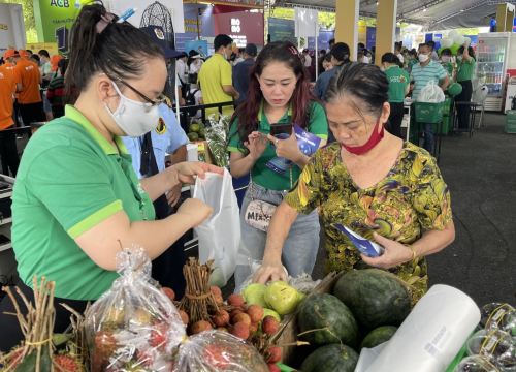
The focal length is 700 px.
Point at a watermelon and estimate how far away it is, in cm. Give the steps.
Position in the image: (374, 297)
Edges: (336, 282), (410, 311)
Size in pixels = √((410 − 336)² + (311 − 282)²) = 79 px
Real size ≈ 21.1 cm
Depth = focal length × real size / size in pixels = 700 × 21.1 / 79 = 187.0 cm
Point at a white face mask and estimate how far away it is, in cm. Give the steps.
Position in the image: (134, 116)
Edges: (104, 103), (155, 126)
Size in pixels = √((155 − 104)² + (126 − 103)²) = 56 px
Real size ≈ 14.4 cm
Depth = focal length × real size / size in pixels = 700 × 14.4 / 56 = 180.0 cm
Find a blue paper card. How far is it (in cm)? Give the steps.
Position in the image: (361, 242)
Edges: (333, 224), (381, 254)
Size in pixels = √((381 − 333)² + (254 − 224)²) = 57 px
Real size ≈ 15.2 cm
Depth = focal length × real size / size in pixels = 700 × 15.2 / 57 = 186.7 cm
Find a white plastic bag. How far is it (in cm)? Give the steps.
Position in the image: (219, 225)
Edges: (216, 174), (222, 285)
Size in pixels = √((222 − 216)² + (285 − 174)²) = 111 px
Real size ≈ 39.3 cm
Depth = focal length × real size / size in pixels = 700 × 39.3 / 111 = 247.8 cm
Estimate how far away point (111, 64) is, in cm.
172.5
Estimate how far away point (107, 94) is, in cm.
175.1
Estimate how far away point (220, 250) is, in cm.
246.3
